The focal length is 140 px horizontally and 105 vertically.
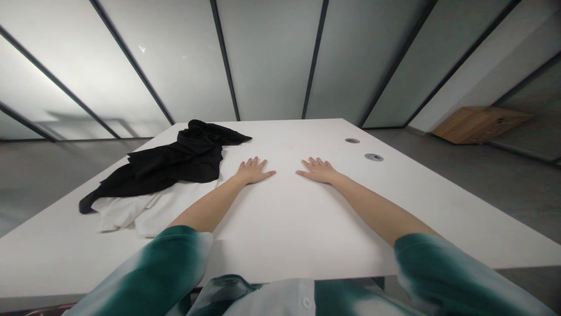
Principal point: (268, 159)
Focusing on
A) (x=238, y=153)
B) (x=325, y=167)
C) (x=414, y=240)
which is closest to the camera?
(x=414, y=240)

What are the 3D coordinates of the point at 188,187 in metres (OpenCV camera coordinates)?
(-0.247, 0.116, 0.422)

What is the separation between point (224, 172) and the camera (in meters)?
0.496

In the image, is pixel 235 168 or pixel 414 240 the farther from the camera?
pixel 235 168

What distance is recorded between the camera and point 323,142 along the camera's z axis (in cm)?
69.2

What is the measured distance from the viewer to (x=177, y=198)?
0.386 metres

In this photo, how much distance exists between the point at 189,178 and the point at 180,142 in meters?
0.228

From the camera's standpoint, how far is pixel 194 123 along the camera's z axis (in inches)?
23.88

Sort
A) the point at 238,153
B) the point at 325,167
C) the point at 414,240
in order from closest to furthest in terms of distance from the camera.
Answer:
the point at 414,240 < the point at 325,167 < the point at 238,153

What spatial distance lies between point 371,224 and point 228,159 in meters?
0.515

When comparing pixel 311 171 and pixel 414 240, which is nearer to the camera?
pixel 414 240

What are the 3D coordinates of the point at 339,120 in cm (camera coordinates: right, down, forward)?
(51.0, -36.6, 98.2)

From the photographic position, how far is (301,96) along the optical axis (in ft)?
6.271

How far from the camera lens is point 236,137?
0.678 m

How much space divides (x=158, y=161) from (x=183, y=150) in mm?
107

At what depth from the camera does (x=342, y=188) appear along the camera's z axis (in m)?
0.376

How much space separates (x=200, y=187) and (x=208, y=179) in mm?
43

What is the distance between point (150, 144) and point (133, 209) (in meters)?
0.560

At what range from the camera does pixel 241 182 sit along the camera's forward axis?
389 mm

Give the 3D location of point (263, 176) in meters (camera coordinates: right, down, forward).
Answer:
(-0.015, 0.077, 0.451)

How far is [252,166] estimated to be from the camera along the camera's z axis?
1.636ft

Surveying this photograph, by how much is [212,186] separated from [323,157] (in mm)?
451

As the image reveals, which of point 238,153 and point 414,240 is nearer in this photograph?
point 414,240
